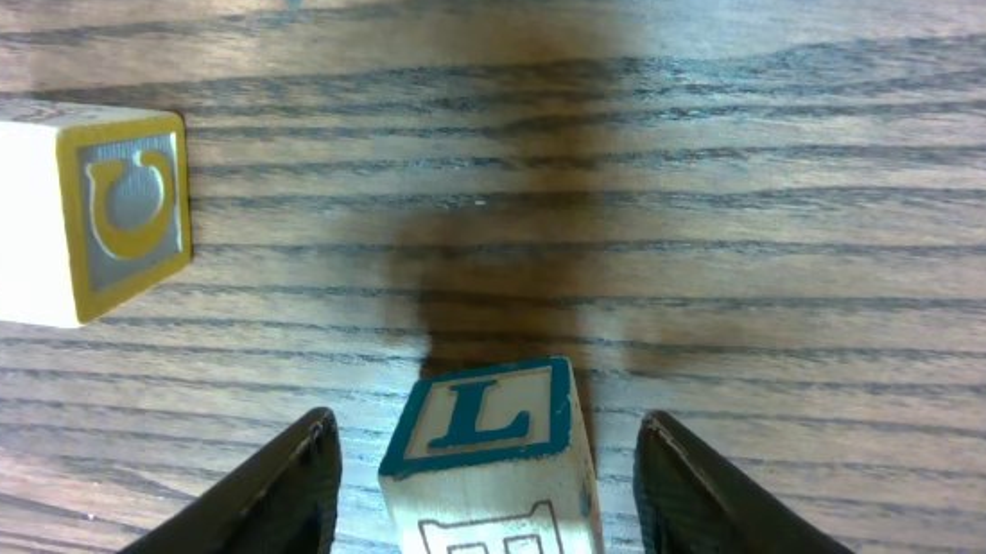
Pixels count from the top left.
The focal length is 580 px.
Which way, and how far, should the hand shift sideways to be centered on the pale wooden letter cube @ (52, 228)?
About 5.9 cm left, I think.
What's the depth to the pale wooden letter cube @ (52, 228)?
The depth is 8.0 cm.
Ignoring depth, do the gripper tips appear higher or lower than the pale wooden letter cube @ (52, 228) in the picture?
In the picture, the gripper tips appear lower than the pale wooden letter cube @ (52, 228).
